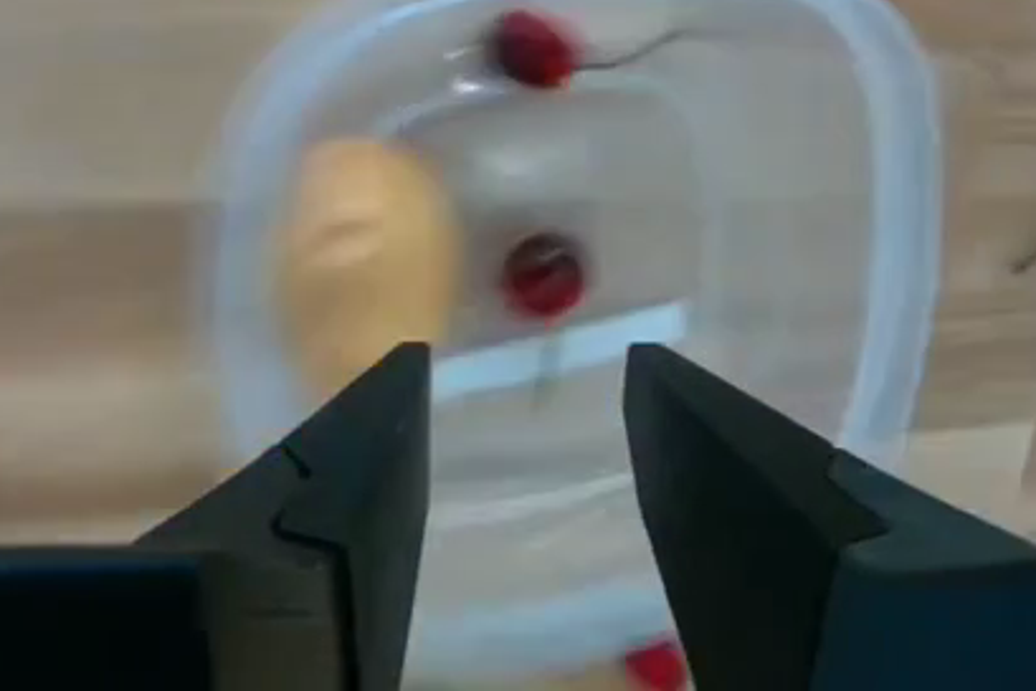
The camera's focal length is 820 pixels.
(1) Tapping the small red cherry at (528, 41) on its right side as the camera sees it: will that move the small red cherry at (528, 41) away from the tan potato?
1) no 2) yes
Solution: 1)
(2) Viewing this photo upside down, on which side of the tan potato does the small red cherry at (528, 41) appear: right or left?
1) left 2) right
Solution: 1)
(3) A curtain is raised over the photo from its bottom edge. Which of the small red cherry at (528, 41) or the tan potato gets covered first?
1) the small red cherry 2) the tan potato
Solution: 2)
